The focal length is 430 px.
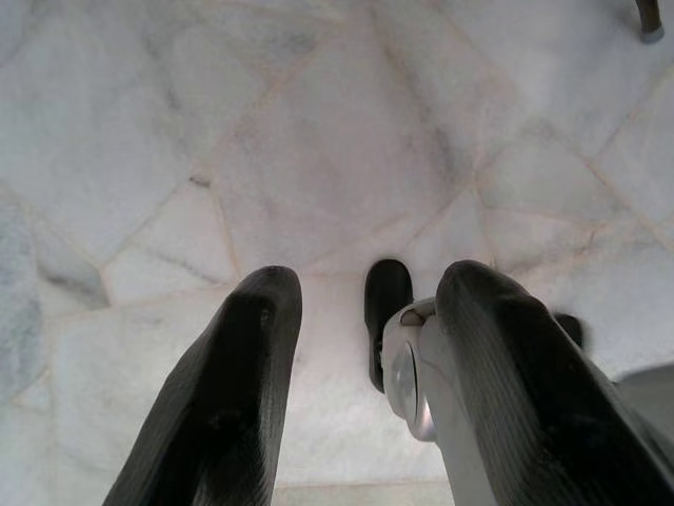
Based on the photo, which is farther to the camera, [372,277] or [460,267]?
[372,277]

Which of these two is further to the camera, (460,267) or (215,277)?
(215,277)

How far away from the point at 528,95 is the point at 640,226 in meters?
0.266

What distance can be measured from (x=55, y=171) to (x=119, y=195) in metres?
0.106

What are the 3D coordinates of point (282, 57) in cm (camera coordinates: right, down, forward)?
(-8.9, -29.5, 64.9)

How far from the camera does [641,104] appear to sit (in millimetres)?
658

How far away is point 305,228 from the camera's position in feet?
2.131

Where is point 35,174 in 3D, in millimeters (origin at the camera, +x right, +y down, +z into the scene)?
(-468, -118, 650)

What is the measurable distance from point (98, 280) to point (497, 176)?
0.631 m

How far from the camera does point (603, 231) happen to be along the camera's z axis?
25.76 inches

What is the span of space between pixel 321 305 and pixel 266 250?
0.117m

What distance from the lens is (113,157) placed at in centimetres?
64.9

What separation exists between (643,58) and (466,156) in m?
0.318

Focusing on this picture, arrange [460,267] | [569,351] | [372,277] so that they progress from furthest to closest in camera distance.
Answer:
[372,277], [460,267], [569,351]

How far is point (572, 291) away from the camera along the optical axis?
0.652 meters

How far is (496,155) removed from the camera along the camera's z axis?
0.651 meters

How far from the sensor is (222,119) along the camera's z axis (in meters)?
0.648

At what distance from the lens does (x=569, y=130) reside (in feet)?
2.146

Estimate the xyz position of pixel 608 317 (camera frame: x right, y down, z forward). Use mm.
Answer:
(411, 102, 654)

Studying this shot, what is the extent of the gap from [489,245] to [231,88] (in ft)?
1.504

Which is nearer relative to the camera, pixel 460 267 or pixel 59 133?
pixel 460 267

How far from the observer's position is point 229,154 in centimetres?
64.9

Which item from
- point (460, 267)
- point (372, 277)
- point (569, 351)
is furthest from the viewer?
point (372, 277)
